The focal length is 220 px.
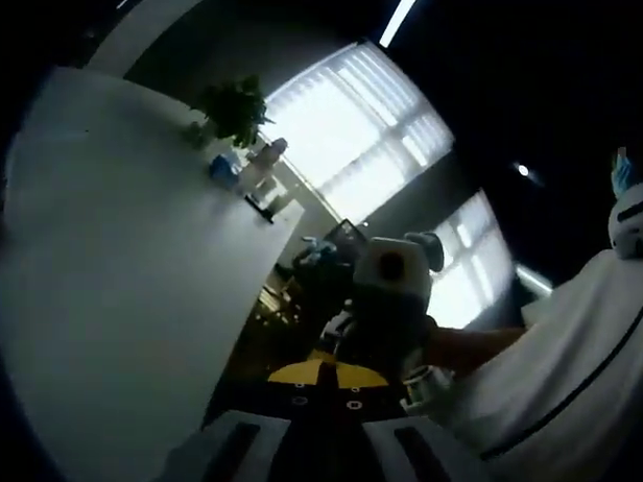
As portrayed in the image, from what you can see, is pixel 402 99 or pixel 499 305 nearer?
pixel 402 99

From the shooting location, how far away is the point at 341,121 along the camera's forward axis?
2099mm

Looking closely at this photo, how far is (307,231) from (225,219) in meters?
1.707

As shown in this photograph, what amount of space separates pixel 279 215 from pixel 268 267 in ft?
1.611

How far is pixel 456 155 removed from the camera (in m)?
2.232

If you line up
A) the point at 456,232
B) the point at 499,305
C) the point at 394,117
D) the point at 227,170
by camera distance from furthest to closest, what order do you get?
the point at 499,305
the point at 456,232
the point at 394,117
the point at 227,170

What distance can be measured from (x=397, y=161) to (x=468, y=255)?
1590 millimetres

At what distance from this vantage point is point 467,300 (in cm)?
269.8

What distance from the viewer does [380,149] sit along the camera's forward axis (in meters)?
2.200

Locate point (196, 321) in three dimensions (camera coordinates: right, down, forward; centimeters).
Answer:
(-18.7, 11.5, 27.4)

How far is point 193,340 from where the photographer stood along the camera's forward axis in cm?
24.5

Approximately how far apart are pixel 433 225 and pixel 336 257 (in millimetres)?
1446

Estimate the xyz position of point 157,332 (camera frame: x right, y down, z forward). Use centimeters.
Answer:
(-20.9, 10.7, 20.3)

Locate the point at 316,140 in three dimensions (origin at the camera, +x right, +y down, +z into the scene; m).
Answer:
(-0.055, -1.055, 2.143)

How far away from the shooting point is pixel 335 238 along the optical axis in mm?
1847

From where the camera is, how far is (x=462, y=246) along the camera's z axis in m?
2.498

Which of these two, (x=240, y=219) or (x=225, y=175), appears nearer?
(x=240, y=219)

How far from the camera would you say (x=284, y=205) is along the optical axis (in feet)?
3.279

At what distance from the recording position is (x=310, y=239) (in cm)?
178.3

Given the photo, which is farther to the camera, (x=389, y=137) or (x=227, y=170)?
(x=389, y=137)

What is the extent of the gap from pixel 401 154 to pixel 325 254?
1.481 metres

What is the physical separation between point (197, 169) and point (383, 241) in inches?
26.91

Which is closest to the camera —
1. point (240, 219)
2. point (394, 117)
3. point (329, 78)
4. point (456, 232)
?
point (240, 219)
